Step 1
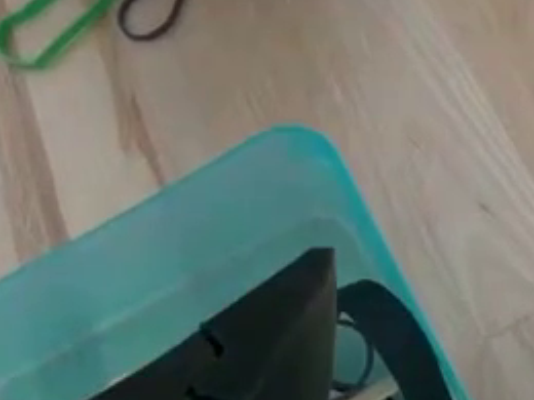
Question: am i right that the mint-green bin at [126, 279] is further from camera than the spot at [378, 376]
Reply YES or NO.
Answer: YES

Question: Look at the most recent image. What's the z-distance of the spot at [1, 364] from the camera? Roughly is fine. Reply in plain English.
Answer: The range from the camera to the spot at [1, 364] is 292mm.

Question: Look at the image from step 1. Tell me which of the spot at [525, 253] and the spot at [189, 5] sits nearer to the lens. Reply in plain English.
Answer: Of the spot at [525, 253] and the spot at [189, 5], nearest the camera position is the spot at [525, 253].

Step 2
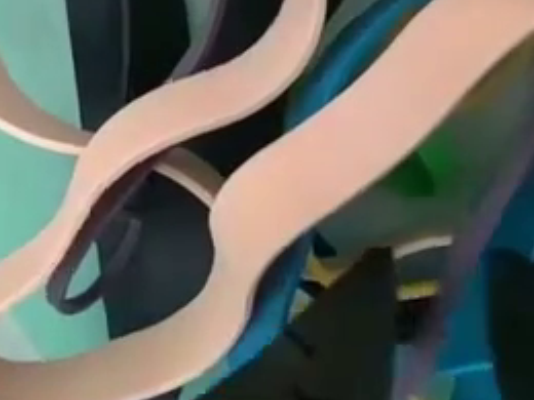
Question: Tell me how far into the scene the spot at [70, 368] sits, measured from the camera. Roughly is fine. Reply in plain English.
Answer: The depth of the spot at [70, 368] is 140mm.

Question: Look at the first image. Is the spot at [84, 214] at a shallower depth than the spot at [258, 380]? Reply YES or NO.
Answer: NO

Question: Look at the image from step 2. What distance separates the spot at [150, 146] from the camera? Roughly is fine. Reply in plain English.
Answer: The spot at [150, 146] lies at roughly 110mm from the camera.

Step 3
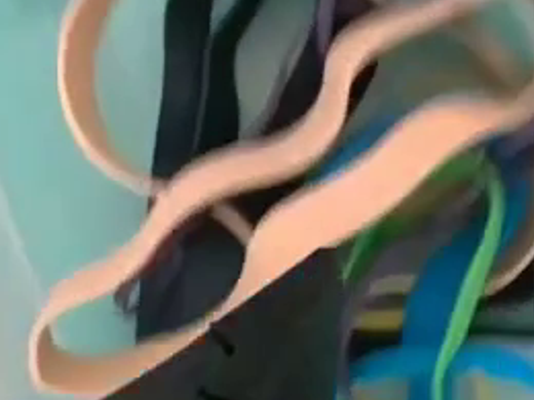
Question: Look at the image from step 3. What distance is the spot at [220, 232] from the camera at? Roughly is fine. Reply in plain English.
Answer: Relative to the camera, the spot at [220, 232] sits at a depth of 177mm.

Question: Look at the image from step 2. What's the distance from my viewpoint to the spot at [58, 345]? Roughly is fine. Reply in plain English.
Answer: The distance between the lens and the spot at [58, 345] is 174mm.

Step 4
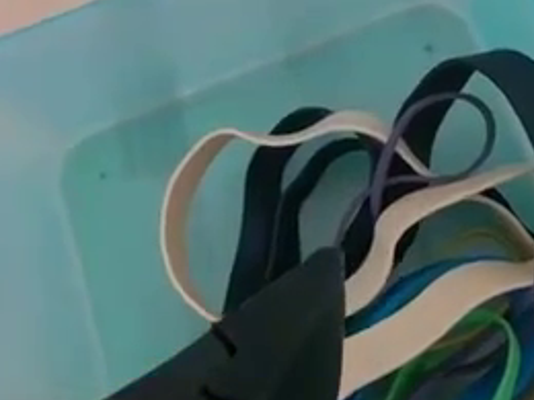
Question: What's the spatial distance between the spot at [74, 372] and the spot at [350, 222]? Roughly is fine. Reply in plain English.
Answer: The spot at [74, 372] and the spot at [350, 222] sit about 118mm from each other.

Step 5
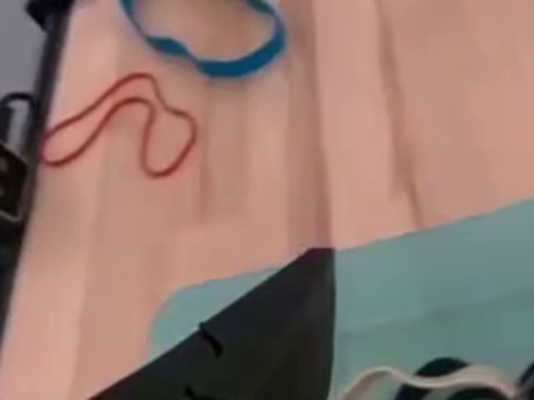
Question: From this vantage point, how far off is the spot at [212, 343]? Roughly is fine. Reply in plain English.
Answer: Looking through the camera, the spot at [212, 343] is about 74mm away.

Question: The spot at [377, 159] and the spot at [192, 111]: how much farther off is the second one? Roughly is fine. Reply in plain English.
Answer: The additional distance from the camera to the spot at [192, 111], beyond the spot at [377, 159], is 64mm.

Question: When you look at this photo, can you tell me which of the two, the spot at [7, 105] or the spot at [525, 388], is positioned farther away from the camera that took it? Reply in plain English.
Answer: From the camera's viewpoint, the farther of the spot at [7, 105] and the spot at [525, 388] is the spot at [7, 105].

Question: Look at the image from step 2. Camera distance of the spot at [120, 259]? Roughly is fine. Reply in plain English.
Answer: From the lens, the spot at [120, 259] is about 148mm away.

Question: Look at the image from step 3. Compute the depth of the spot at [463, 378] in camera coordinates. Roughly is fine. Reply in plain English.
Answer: The camera is separated from the spot at [463, 378] by 178mm.

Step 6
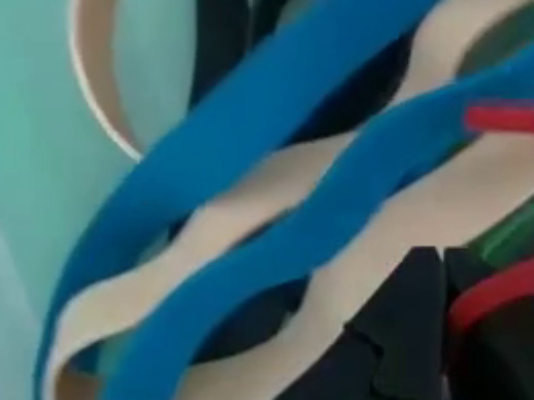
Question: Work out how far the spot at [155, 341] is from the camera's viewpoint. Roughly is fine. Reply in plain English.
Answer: The z-distance from the camera to the spot at [155, 341] is 132mm.

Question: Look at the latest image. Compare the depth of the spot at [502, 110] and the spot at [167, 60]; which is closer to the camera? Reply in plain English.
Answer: Of the spot at [502, 110] and the spot at [167, 60], nearest the camera position is the spot at [502, 110].

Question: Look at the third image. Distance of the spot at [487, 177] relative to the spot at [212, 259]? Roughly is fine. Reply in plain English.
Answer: The distance separating the spot at [212, 259] and the spot at [487, 177] is roughly 75mm.

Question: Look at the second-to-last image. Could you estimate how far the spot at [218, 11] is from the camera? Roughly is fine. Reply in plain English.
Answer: The picture puts the spot at [218, 11] at a depth of 460mm.

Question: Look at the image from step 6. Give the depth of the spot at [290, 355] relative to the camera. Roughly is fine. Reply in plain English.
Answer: Along the camera's viewing axis, the spot at [290, 355] is 133mm out.

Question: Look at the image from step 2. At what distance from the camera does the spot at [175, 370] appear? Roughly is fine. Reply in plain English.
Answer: Along the camera's viewing axis, the spot at [175, 370] is 128mm out.

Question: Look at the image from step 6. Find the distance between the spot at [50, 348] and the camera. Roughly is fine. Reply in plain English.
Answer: In camera coordinates, the spot at [50, 348] has a depth of 148mm.

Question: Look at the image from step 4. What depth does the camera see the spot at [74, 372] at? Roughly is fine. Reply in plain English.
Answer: The picture puts the spot at [74, 372] at a depth of 253mm.

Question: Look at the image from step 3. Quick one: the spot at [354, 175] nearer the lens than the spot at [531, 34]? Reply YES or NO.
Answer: YES

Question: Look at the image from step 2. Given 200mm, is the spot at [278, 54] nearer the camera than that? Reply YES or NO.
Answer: YES

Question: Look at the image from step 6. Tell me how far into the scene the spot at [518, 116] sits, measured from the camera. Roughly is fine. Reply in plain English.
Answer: The distance from the camera to the spot at [518, 116] is 104mm.

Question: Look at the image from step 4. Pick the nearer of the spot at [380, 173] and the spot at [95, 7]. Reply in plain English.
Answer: Comparing the spot at [380, 173] with the spot at [95, 7], the nearer to the camera is the spot at [380, 173].

